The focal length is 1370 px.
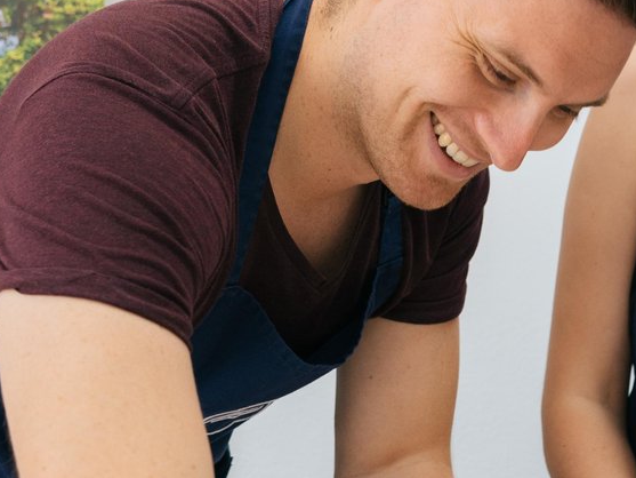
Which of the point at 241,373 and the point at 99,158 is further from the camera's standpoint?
the point at 241,373

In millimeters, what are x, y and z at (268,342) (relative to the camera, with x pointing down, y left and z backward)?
(84, 40, -1130)

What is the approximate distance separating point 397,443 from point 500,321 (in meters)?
0.79

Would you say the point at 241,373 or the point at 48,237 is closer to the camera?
the point at 48,237

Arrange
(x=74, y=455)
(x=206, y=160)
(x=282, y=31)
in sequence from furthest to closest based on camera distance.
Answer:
1. (x=282, y=31)
2. (x=206, y=160)
3. (x=74, y=455)

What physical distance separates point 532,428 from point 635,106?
2.70 feet

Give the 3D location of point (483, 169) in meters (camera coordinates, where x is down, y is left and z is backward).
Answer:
(-0.06, -0.13, -1.09)

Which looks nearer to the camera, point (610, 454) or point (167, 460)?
point (167, 460)

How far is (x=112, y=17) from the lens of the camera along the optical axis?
94 centimetres

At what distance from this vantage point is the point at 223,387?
1.15 m

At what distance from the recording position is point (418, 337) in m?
1.26

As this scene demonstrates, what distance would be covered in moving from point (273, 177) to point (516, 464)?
3.71 feet

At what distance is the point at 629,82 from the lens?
1.38m

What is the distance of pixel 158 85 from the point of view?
2.90ft

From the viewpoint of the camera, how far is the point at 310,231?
1.14 m

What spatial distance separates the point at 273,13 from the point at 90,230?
1.07ft

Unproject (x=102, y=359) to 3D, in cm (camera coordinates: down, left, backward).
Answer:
(7, 12, -76)

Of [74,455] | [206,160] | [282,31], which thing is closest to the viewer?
[74,455]

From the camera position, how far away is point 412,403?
4.20ft

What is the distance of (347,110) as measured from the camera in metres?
1.02

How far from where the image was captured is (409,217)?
1.16 m

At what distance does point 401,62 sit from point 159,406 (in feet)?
1.08

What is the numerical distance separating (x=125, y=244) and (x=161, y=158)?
0.07 metres
